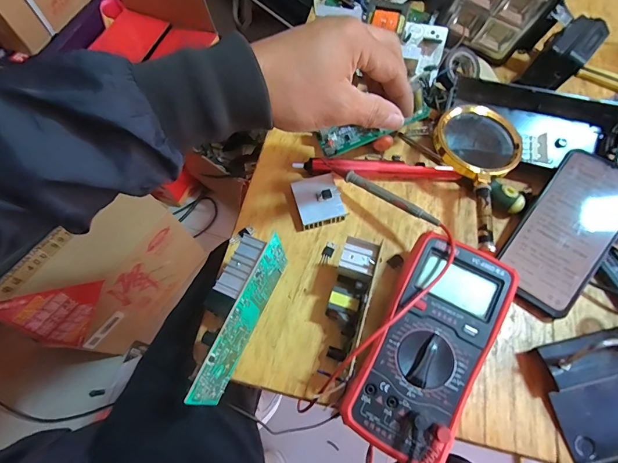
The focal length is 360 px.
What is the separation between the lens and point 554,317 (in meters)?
0.337

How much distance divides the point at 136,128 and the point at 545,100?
1.369 ft

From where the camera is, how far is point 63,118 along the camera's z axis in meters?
0.200

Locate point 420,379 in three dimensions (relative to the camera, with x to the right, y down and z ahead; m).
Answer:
(0.088, 0.118, 0.285)

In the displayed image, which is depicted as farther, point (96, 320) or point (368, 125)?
point (96, 320)

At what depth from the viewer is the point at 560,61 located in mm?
396

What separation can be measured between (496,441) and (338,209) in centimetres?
25.2

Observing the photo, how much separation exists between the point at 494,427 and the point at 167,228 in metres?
0.641

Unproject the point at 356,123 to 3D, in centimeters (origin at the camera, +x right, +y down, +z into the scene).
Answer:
(3.5, -8.0, 26.6)

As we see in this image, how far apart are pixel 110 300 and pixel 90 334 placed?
0.277ft

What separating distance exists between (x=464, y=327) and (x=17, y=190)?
32.7cm

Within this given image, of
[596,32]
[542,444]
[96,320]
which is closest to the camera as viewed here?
[542,444]

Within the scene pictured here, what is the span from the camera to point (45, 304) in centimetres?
60.2

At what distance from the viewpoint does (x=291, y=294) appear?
362mm

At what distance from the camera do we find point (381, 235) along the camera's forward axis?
386mm

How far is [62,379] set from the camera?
0.804 m

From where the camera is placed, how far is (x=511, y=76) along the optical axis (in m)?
0.472

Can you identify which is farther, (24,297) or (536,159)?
(24,297)

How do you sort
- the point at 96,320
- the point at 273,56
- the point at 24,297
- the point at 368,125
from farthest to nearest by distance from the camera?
1. the point at 96,320
2. the point at 24,297
3. the point at 368,125
4. the point at 273,56

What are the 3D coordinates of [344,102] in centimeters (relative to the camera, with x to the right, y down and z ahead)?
(2.5, -8.9, 24.8)

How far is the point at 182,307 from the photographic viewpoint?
1.536 feet

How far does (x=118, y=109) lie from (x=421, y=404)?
11.62 inches

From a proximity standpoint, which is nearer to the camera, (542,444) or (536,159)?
(542,444)
